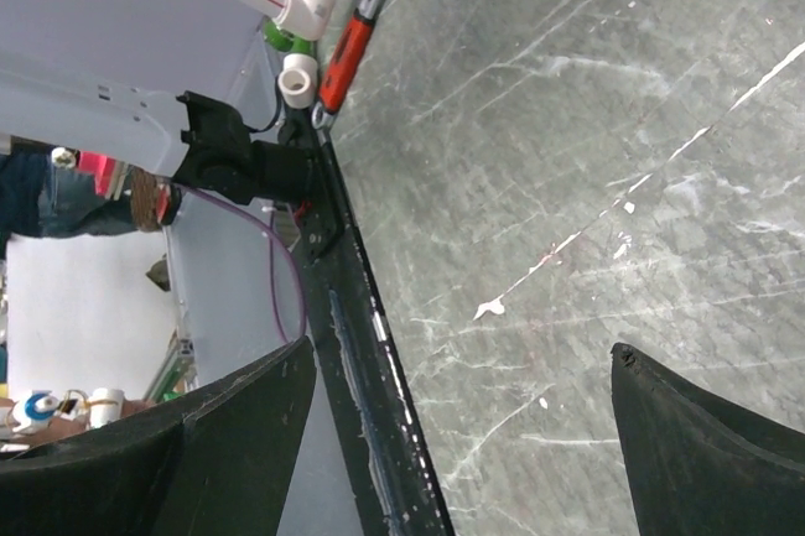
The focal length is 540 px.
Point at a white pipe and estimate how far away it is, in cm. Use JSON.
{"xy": [297, 79], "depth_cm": 59.8}
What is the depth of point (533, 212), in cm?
38.4
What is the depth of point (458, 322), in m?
0.436
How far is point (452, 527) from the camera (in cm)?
43.8
